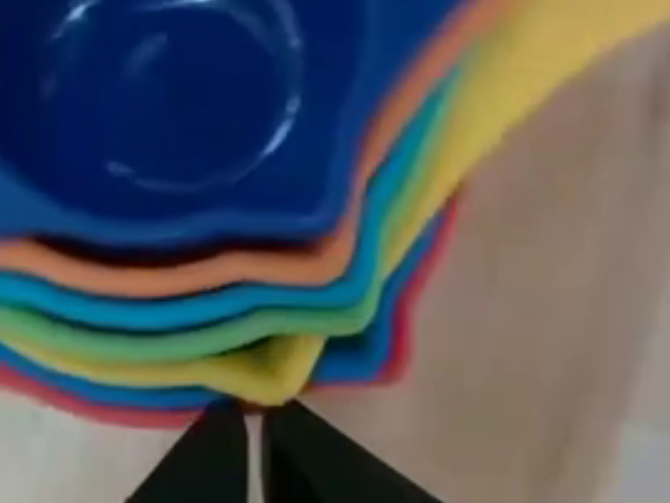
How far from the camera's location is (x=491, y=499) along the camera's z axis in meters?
0.16

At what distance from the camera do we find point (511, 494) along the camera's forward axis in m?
0.16

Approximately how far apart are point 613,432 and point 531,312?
0.03 metres

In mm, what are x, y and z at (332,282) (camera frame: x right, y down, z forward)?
(-1, 4, 98)

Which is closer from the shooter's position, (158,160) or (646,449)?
(158,160)

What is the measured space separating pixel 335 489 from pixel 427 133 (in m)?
0.05

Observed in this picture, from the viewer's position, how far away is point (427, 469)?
16.3 cm

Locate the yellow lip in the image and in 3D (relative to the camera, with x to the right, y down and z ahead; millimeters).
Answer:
[272, 367], at (-8, 15, 102)

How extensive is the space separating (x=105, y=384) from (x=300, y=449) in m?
0.03

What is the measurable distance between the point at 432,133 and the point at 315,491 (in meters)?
0.05

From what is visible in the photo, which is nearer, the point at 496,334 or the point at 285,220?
the point at 285,220

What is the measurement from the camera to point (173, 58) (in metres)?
0.11

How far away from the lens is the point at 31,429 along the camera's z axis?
0.16m

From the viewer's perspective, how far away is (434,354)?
166mm

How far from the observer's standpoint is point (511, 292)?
0.17 metres

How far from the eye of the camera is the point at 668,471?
166 mm

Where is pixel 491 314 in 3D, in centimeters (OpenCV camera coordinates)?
(3.0, 1.3, 16.8)
